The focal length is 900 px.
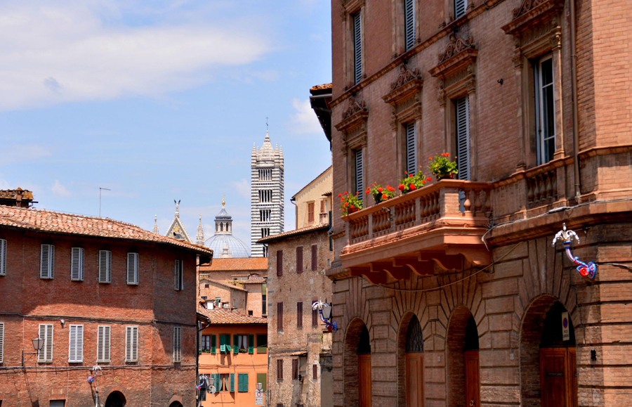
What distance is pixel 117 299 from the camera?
146 ft

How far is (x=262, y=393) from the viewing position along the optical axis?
73688 millimetres

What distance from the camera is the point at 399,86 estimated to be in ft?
76.5

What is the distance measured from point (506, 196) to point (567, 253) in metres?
3.30

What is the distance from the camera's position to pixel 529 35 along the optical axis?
17.7 meters

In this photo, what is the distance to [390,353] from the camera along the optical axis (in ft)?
77.8

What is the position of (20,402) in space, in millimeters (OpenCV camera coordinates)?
(-13001, 8750, 39812)

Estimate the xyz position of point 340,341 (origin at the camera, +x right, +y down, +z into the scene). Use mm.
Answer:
(730, 4169, 27250)

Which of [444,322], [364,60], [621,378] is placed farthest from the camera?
[364,60]

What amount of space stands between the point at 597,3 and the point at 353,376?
14.5 meters

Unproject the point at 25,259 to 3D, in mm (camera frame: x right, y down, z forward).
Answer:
(-13186, 2519, 41062)

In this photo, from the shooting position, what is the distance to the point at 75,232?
140ft

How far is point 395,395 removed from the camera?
2333 centimetres

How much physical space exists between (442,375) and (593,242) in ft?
22.2

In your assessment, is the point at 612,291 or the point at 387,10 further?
the point at 387,10

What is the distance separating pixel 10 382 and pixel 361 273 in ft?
73.4

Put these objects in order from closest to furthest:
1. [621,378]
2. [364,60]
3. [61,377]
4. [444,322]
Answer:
[621,378]
[444,322]
[364,60]
[61,377]

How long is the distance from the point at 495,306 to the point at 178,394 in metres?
31.7

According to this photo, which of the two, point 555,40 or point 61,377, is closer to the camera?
point 555,40

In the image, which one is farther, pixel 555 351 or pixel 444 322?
pixel 444 322

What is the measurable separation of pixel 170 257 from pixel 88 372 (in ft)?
25.3

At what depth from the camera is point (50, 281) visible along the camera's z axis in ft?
138

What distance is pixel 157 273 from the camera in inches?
1827
